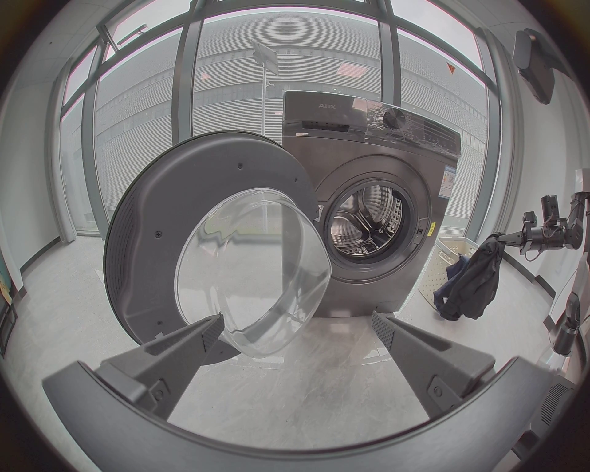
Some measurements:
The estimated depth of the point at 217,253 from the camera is 8.0 inches.
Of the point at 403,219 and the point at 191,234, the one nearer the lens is the point at 191,234.
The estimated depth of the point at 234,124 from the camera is 37.7 inches.
